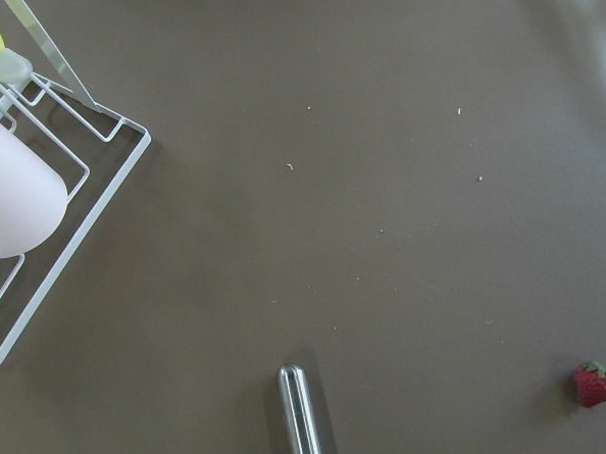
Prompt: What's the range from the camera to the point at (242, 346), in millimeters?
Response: 386 mm

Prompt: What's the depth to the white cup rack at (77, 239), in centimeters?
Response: 39.5 cm

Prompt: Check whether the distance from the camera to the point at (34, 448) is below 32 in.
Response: Yes

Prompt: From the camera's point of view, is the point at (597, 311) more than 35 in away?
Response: No

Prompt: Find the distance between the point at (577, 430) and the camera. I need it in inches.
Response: 15.1 in

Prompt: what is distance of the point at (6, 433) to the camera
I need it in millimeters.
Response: 357 mm

